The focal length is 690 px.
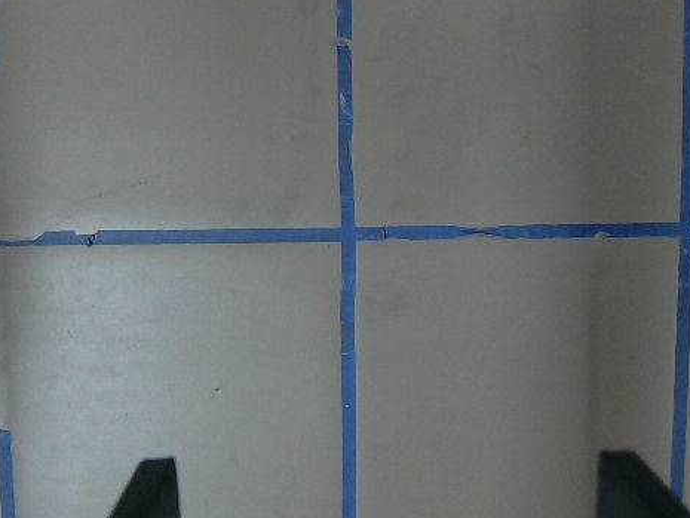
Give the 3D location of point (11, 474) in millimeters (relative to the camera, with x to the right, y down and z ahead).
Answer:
(-240, 154, 499)

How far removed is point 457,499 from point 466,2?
0.35 meters

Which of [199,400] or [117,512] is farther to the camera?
[199,400]

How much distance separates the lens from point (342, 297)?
48.7 cm

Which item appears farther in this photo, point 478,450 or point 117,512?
point 478,450

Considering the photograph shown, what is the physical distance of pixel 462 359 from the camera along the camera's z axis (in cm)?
49.5

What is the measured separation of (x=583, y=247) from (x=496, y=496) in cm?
19.0

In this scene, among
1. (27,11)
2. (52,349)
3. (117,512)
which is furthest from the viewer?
(52,349)

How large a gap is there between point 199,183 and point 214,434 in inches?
7.04

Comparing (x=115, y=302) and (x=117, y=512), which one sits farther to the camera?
(x=115, y=302)

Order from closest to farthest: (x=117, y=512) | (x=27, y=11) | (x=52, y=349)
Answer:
(x=117, y=512) < (x=27, y=11) < (x=52, y=349)

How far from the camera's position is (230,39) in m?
0.46

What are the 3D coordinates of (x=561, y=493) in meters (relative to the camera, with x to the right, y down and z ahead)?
(0.156, 0.168, 0.509)

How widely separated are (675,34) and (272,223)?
306 millimetres

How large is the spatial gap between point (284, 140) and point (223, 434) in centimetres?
21.3

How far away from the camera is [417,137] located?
1.554ft

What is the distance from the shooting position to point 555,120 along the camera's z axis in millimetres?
474

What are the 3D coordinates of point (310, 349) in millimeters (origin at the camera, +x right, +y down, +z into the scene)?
(-24, 64, 492)

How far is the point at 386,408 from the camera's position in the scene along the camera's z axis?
499 millimetres

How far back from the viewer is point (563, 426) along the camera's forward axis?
50.3 cm

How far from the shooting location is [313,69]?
466 millimetres

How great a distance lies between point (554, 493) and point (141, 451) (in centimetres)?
29.8

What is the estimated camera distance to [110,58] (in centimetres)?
46.2
